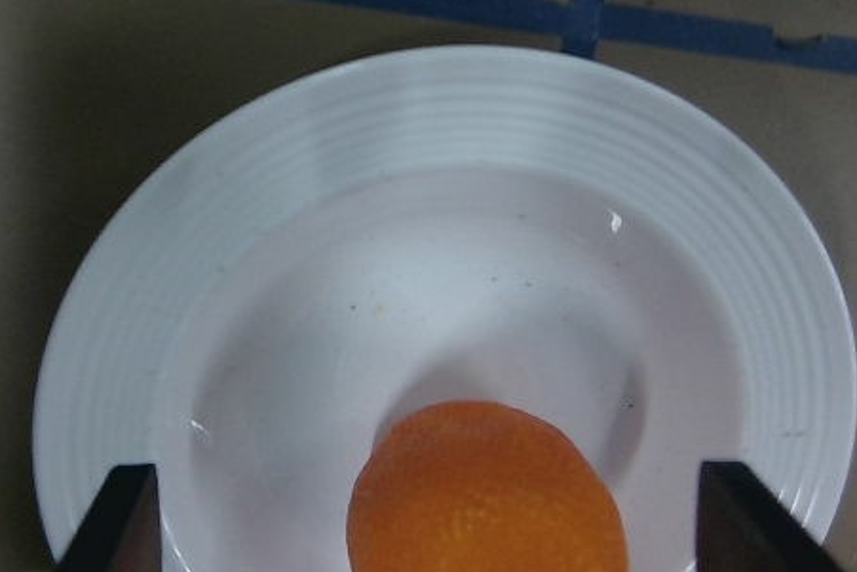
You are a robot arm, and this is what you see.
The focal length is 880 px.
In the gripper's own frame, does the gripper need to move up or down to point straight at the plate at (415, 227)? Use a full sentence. In gripper coordinates, the vertical direction toward the plate at (415, 227) is up.
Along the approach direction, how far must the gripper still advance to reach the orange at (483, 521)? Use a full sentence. The remaining forward travel before the fingers are even with the orange at (483, 521) is 46 millimetres.
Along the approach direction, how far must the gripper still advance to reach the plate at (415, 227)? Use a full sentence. The remaining forward travel before the fingers are even with the plate at (415, 227) is 80 millimetres.
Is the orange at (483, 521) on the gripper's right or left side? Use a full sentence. Aligning the TCP with the orange at (483, 521) requires a shift to the right.
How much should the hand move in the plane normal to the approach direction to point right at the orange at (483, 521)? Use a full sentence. To line the gripper up with the orange at (483, 521) in its own frame, it should move 19 millimetres to the right and 31 millimetres down.
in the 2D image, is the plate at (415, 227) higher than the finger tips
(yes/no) Yes.
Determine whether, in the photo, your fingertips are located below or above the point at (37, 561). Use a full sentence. In the photo, the fingertips are above the point at (37, 561).
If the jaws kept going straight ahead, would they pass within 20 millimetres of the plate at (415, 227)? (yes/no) no
